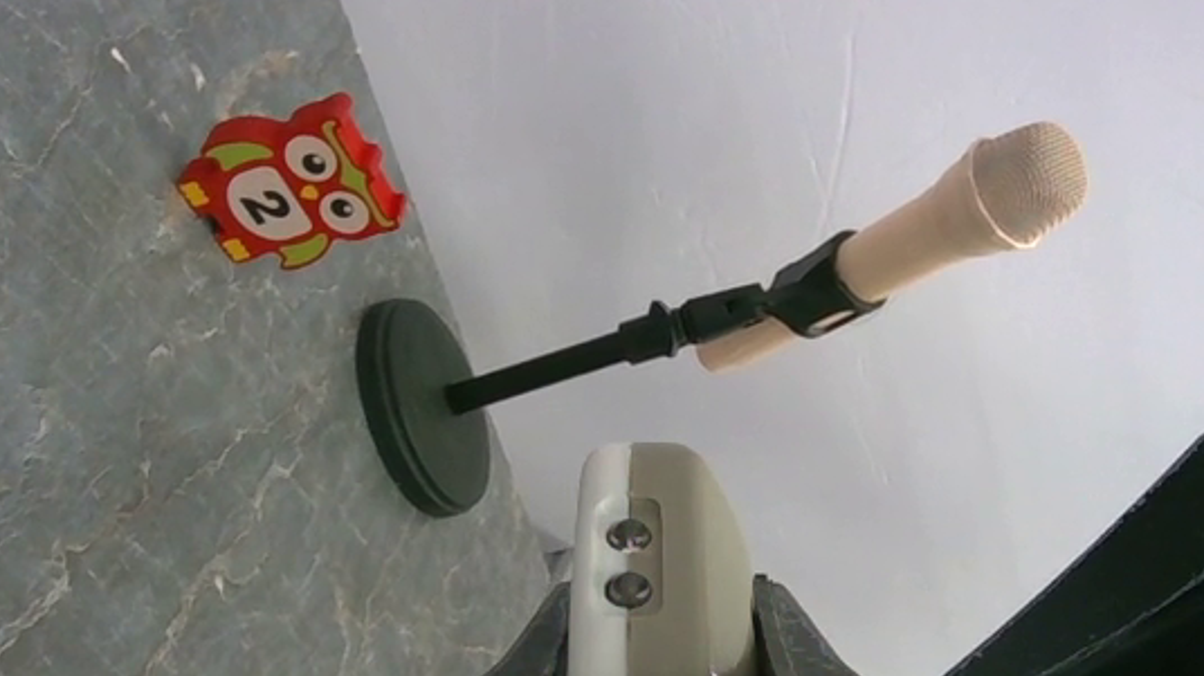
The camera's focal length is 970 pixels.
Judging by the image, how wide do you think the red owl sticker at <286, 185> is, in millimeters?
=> 69 millimeters.
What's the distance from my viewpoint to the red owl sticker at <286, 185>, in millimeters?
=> 349 millimeters.
